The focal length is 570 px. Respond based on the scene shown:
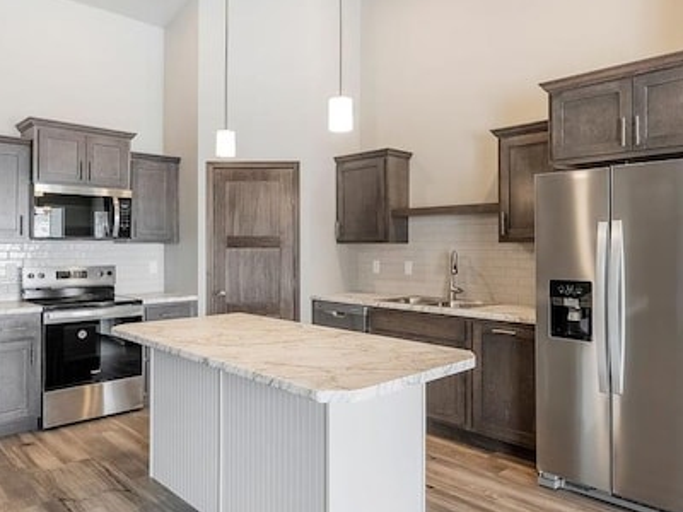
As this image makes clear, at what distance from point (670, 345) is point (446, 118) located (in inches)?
101

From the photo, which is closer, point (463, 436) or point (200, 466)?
point (200, 466)

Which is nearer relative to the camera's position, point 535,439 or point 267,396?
point 267,396

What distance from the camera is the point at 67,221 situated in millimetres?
4513

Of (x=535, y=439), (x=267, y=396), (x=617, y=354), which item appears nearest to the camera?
(x=267, y=396)

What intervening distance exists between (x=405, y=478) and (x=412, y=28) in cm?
385

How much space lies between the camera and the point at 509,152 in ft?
13.2

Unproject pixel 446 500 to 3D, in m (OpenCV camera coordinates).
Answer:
(0.55, 1.29, 3.07)

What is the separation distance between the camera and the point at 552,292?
324cm

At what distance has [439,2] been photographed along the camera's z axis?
4748 mm

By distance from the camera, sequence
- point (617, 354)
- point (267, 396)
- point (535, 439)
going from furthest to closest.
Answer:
point (535, 439) → point (617, 354) → point (267, 396)

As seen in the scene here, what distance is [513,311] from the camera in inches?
150

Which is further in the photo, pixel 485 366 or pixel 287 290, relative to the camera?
pixel 287 290

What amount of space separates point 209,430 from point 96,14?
420cm

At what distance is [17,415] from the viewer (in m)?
3.99

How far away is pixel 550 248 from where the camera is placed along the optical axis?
3239 mm

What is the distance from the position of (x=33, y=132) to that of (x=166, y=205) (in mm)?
1241

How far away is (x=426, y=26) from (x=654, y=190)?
8.90 ft

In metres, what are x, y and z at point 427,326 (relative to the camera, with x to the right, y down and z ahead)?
(0.61, 0.50, 4.10)

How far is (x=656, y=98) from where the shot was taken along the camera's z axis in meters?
2.97

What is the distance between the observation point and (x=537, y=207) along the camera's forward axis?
331 centimetres

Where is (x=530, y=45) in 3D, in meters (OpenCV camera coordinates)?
(1.39, -1.56, 4.26)

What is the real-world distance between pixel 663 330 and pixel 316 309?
2.72m
